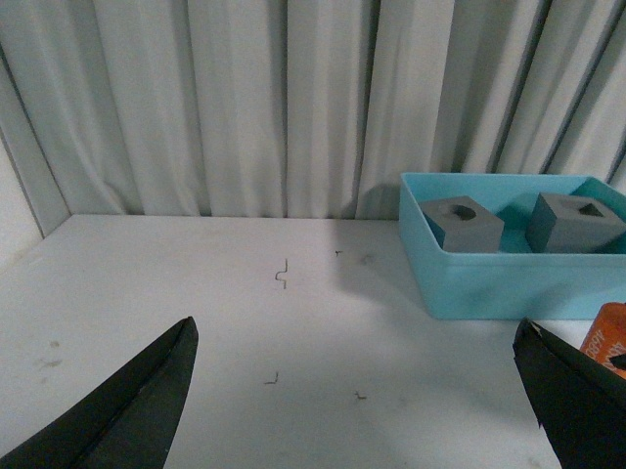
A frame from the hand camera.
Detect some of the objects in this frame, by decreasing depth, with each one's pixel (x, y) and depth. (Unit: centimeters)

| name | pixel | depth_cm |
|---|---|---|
| light blue box | [553, 184] | 62.3 |
| gray foam block | [558, 223] | 52.7 |
| gray foam block | [460, 224] | 50.3 |
| orange block | [605, 339] | 36.7 |

